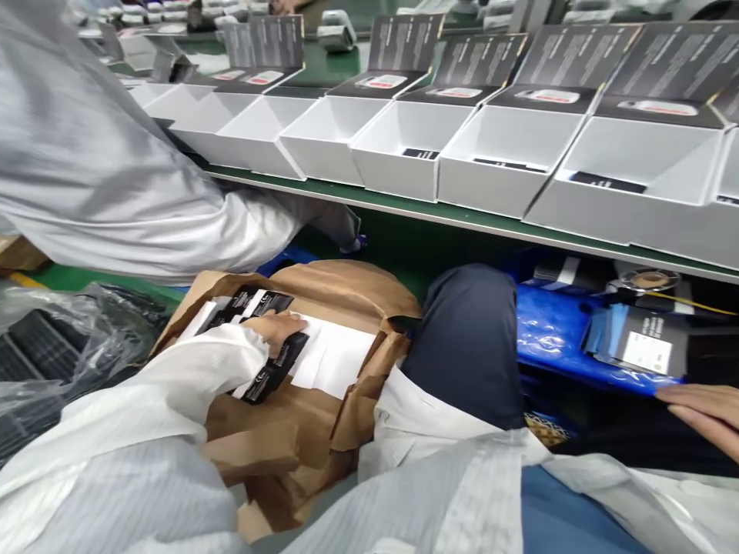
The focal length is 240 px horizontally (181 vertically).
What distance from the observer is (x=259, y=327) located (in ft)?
1.312

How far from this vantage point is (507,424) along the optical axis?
0.988 ft

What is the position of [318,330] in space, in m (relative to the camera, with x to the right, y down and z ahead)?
(-0.112, 0.159, 0.561)

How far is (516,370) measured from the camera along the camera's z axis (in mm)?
331

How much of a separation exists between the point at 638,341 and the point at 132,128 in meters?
0.794

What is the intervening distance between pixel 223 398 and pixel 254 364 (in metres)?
0.249

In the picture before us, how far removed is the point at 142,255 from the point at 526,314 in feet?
2.316

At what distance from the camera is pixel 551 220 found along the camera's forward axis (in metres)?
0.273

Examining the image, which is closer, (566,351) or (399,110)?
(399,110)

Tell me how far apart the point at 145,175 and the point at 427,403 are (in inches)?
22.97

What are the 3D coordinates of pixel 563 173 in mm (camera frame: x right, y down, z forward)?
(257, -181, 289)

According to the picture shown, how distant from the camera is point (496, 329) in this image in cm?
30.8

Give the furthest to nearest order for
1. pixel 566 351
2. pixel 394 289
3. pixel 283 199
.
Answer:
pixel 283 199 → pixel 394 289 → pixel 566 351

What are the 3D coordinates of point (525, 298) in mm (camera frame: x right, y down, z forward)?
(298, 53, 430)

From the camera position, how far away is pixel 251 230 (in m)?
0.558

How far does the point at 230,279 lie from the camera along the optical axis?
54.4 centimetres

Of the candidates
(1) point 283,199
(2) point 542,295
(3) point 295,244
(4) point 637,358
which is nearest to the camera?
(4) point 637,358

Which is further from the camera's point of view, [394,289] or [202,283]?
[394,289]

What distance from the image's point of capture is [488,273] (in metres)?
0.335

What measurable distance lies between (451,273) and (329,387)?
390mm

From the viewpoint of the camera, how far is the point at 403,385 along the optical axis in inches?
14.36

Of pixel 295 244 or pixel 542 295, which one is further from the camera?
pixel 295 244

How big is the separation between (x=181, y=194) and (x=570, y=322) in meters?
0.723
